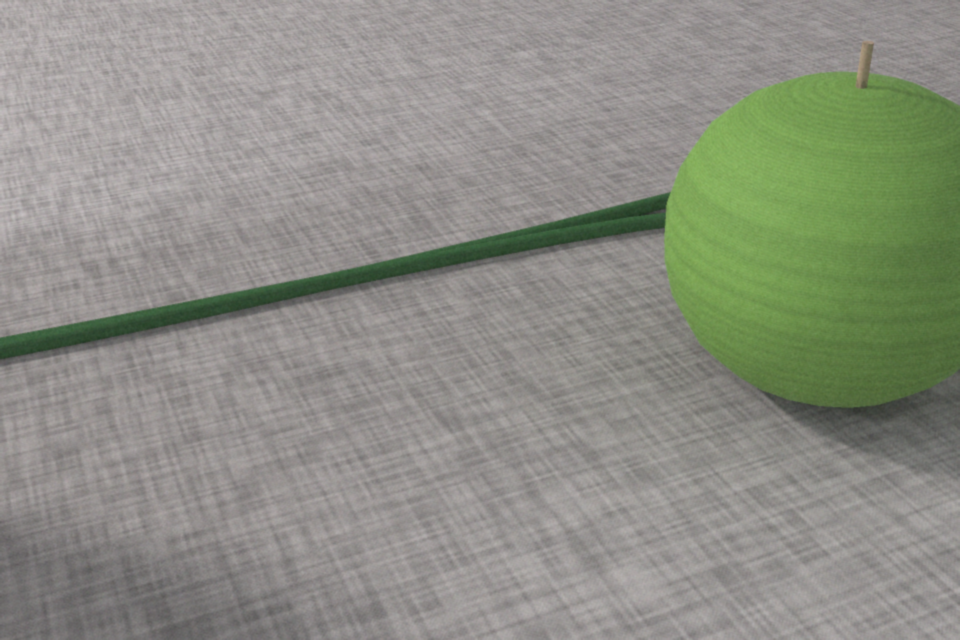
How do the surface at (x=367, y=256) and the surface at (x=916, y=385) compare, which is closer to the camera?
A) the surface at (x=367, y=256)
B) the surface at (x=916, y=385)
B
Is the camera more than 20 centimetres away from the surface at (x=282, y=177)?
A) No
B) Yes
B
Estimate the extra distance from the camera to the surface at (x=208, y=133) compared with the surface at (x=928, y=225).
A) 12.1 centimetres
B) 20.9 centimetres
C) 36.2 centimetres
B
Which has the lower depth value, the surface at (x=882, y=264) or the surface at (x=191, y=242)?
A) the surface at (x=882, y=264)
B) the surface at (x=191, y=242)
A
